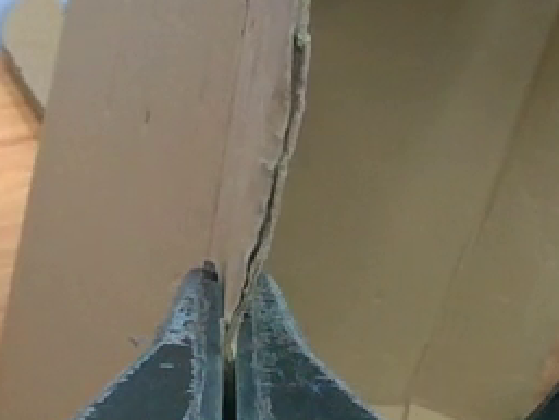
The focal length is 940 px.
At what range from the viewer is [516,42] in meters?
0.403

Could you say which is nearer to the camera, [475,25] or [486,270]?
[475,25]

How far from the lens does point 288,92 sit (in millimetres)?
109

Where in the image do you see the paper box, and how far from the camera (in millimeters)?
[172, 83], 187 millimeters

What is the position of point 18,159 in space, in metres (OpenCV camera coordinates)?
(-0.170, -0.033, 0.603)

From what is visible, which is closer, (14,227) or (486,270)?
(486,270)

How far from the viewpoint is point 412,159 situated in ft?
1.362

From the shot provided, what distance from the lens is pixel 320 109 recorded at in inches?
15.17

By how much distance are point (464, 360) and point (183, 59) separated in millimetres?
337

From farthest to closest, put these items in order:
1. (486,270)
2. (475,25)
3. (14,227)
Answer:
(14,227) → (486,270) → (475,25)

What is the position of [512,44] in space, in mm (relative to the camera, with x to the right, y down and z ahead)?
(99, -71, 403)

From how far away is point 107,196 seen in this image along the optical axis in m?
0.226

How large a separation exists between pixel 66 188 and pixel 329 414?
177mm

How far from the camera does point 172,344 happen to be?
108mm

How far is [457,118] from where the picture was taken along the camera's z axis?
41.3 centimetres

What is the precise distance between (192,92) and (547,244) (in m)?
0.304

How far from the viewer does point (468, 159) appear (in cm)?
42.7

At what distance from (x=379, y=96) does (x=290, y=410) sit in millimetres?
311
